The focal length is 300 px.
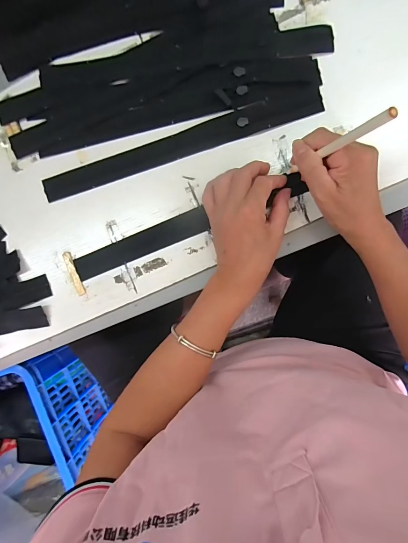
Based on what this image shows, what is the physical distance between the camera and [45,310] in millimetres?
399

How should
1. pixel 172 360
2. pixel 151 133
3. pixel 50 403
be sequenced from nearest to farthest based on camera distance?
1. pixel 172 360
2. pixel 151 133
3. pixel 50 403

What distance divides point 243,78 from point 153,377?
0.350 m

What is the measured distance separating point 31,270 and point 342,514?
40.7cm

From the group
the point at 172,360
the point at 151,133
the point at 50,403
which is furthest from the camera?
the point at 50,403

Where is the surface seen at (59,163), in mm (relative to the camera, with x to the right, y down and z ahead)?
(-184, -138, 386)

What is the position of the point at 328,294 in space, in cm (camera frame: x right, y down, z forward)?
(20.1, 3.7, 49.1)

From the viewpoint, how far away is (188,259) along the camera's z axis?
14.88 inches

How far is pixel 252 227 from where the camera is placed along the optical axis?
0.305 m

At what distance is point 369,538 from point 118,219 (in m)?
0.364

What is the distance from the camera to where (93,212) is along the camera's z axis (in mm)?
387

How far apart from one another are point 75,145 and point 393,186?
0.389 m

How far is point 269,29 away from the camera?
0.347 metres

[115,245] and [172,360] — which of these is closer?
[172,360]

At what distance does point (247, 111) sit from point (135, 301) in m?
0.267

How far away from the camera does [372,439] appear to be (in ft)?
0.678

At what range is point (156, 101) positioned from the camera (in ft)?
1.208

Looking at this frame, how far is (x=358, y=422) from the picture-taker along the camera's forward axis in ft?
0.723

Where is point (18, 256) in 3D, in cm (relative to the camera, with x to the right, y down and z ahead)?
(-24.5, -1.9, 40.1)

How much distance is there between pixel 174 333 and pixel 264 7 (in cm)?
38.7

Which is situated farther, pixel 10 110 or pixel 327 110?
pixel 10 110

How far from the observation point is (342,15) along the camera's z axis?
34.2cm
